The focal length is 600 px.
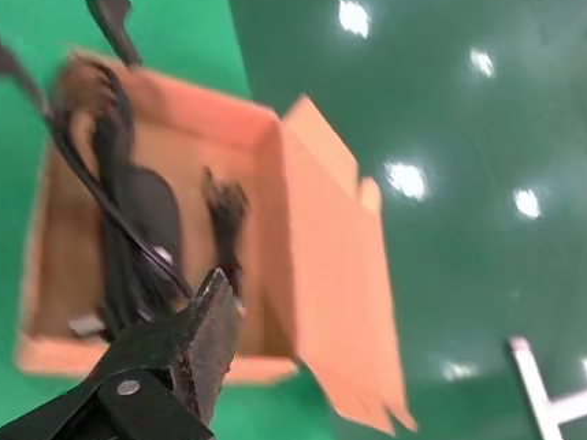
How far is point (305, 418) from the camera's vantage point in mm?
479

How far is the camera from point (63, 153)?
46.4 centimetres

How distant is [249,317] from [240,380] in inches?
2.50

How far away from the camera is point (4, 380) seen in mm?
399

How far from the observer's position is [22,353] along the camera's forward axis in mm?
402

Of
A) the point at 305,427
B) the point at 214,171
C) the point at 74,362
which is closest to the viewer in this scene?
the point at 74,362

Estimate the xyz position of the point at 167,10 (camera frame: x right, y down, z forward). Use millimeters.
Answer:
(-123, -211, 638)

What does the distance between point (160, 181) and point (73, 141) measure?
66mm

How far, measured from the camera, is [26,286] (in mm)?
421

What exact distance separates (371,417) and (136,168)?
28.8 cm

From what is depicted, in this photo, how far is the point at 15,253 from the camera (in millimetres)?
442

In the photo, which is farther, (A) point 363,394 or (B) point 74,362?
(A) point 363,394

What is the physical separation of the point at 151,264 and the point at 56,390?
0.104 m

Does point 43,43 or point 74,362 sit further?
point 43,43

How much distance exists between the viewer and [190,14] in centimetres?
65.2

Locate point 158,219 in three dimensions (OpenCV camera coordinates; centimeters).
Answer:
(-9.9, 0.0, 47.3)

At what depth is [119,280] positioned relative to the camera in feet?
1.476

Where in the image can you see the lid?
(331, 242)
